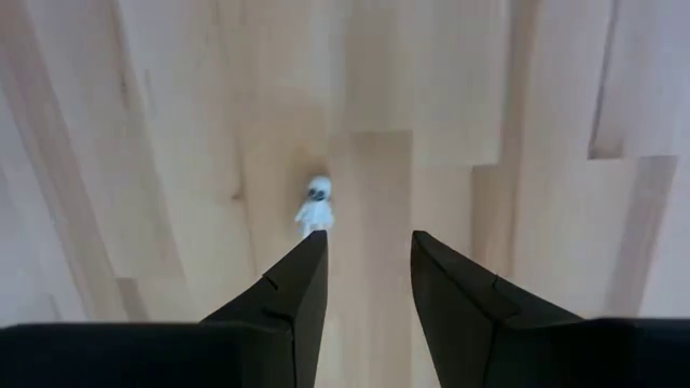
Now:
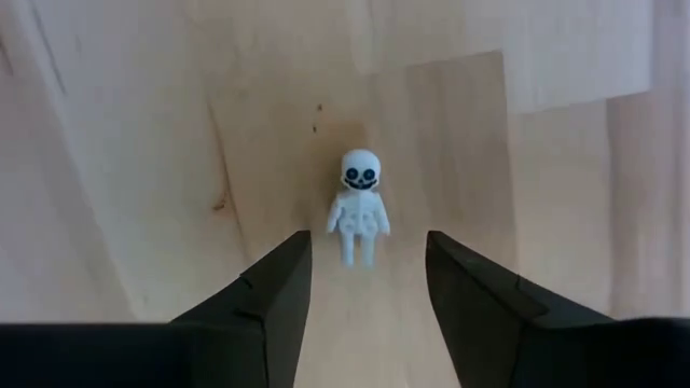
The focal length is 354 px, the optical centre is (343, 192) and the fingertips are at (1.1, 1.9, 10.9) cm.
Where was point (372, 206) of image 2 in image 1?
[322, 210]
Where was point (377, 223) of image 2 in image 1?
[324, 219]
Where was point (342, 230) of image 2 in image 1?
[304, 221]
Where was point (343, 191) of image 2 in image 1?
[308, 199]
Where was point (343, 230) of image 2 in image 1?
[304, 221]
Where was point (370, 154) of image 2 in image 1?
[325, 179]
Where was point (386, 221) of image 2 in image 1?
[330, 219]
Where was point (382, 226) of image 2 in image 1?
[327, 221]
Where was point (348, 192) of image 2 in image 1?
[311, 200]
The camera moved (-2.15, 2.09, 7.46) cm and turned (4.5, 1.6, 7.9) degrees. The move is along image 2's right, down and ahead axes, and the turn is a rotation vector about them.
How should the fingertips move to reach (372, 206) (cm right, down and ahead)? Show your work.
Same point in image 1: (322, 210)
Lens distortion: small
With the camera's turn undone = (322, 210) rotated by (-4.5, -1.6, -7.9) degrees = (317, 241)
Disparity in x = 317 − 372 = -55 px
Pixels from centre = 317 − 343 = -26 px
Depth = (focal length × move right − pixels from centre × move ahead) / disparity = (354 × (-2.15) − (-26) × 7.46) / (-55) = (-761.1 − (-193.96)) / (-55) = -567.14 / (-55) = 10.3 cm
Right of the camera = (x − centre x) × depth / focal length = (372 − 343) × 10.3 / 354 = 0.8 cm
Down from the camera = (y − centre y) × depth / focal length = (206 − 192) × 10.3 / 354 = 0.4 cm
Offset = (right, down, depth) − fingertips = (0.8, 0.4, 10.3) − (1.1, 1.9, 10.9) = (-0.3, -1.5, -0.6) cm
Between the fingers? maybe
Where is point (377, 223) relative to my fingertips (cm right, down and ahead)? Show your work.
Same point in image 1: (324, 219)
Lens distortion: small
With the camera's turn undone = (324, 219) rotated by (-4.5, -1.6, -7.9) degrees = (320, 250)
Disparity in x = 320 − 377 = -57 px
Pixels from centre = 320 − 343 = -23 px
Depth = (focal length × move right − pixels from centre × move ahead) / disparity = (354 × (-2.15) − (-23) × 7.46) / (-57) = (-761.1 − (-171.58)) / (-57) = -589.52 / (-57) = 10.3 cm
Right of the camera = (x − centre x) × depth / focal length = (377 − 343) × 10.3 / 354 = 1.0 cm
Down from the camera = (y − centre y) × depth / focal length = (223 − 192) × 10.3 / 354 = 0.9 cm
Offset = (right, down, depth) − fingertips = (1.0, 0.9, 10.3) − (1.1, 1.9, 10.9) = (-0.1, -1.0, -0.6) cm
Between the fingers? maybe
